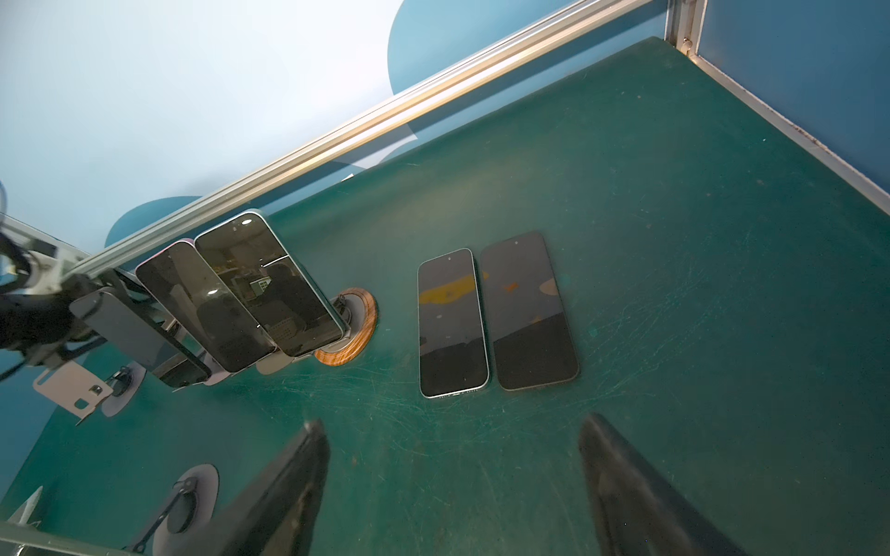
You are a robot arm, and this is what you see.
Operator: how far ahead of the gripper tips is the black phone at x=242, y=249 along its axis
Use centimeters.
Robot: 19.2 cm
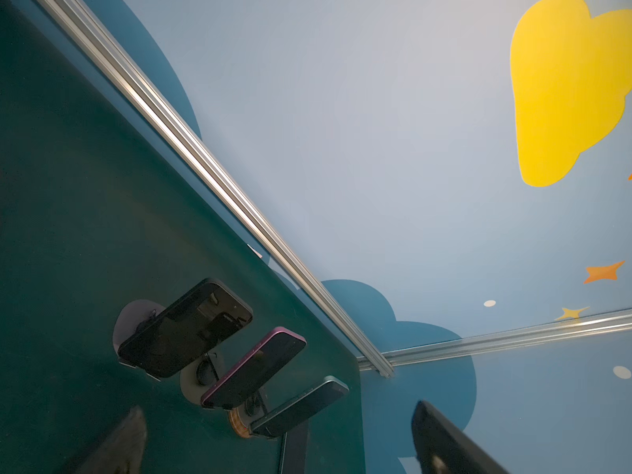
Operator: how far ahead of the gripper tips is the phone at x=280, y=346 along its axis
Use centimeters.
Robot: 19.0 cm
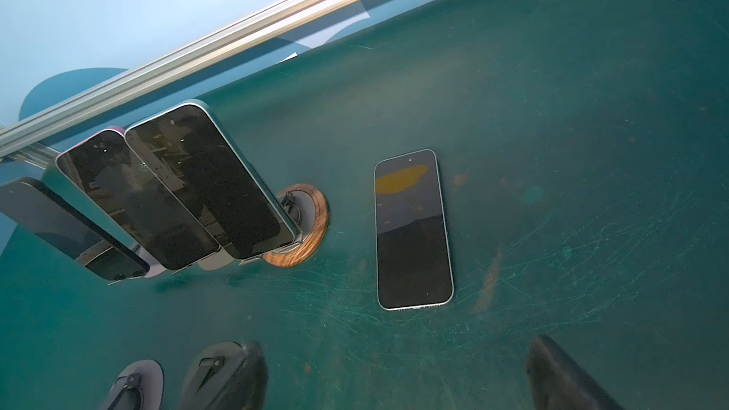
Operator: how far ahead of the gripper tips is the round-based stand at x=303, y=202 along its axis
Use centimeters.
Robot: 25.1 cm
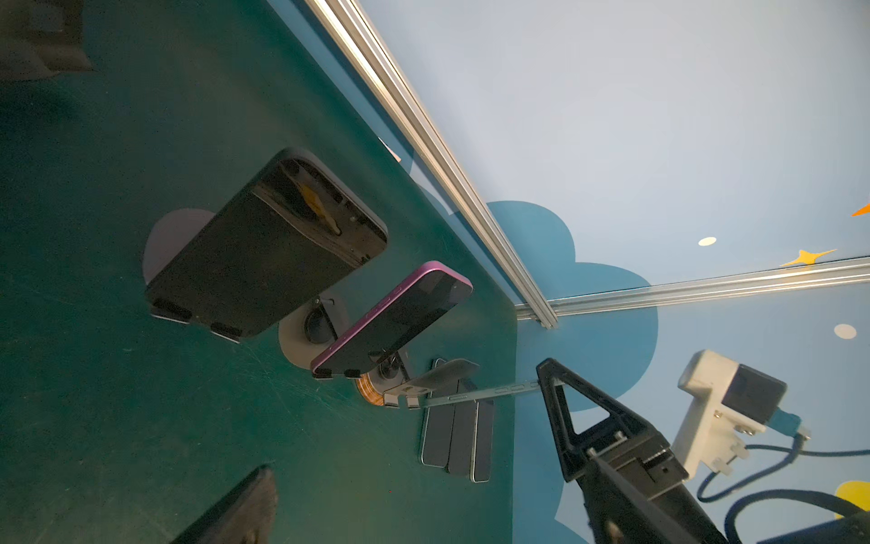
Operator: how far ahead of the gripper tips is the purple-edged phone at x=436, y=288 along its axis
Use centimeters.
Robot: 15.2 cm
